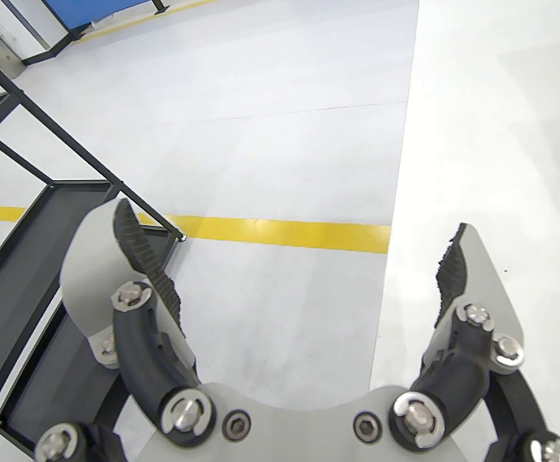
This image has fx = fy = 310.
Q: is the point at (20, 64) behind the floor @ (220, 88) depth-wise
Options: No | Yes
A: Yes
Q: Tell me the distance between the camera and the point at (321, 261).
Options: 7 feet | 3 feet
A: 3 feet
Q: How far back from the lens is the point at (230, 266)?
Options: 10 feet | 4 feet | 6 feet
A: 4 feet
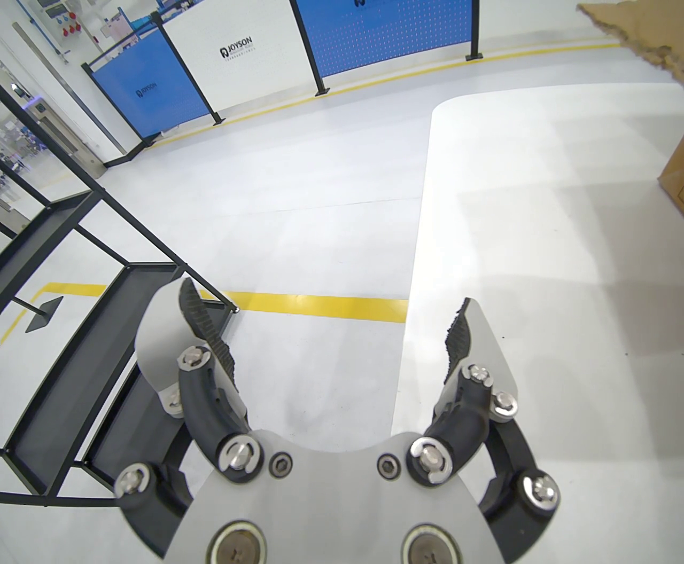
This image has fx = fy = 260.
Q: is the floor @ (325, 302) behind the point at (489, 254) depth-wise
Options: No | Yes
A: Yes
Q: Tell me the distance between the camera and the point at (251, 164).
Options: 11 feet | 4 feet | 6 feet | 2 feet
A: 6 feet
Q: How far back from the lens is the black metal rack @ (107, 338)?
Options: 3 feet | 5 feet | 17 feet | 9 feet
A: 3 feet
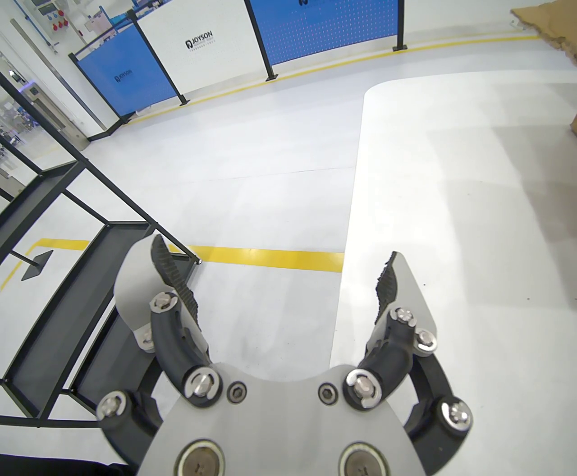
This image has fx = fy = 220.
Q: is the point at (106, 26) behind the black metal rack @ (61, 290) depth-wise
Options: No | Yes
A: Yes
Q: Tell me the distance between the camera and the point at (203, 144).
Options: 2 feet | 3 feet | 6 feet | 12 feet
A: 6 feet
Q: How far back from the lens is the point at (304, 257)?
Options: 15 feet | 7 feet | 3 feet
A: 3 feet
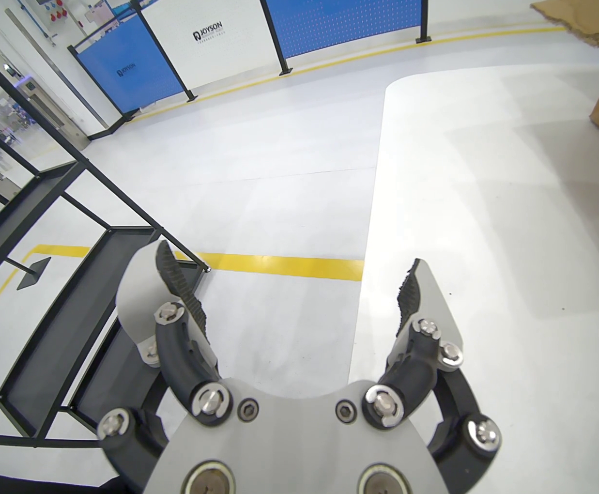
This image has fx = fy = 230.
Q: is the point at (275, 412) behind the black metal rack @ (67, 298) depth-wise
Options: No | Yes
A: No
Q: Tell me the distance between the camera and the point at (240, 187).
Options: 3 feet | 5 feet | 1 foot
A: 5 feet
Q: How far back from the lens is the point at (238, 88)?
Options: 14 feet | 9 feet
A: 9 feet
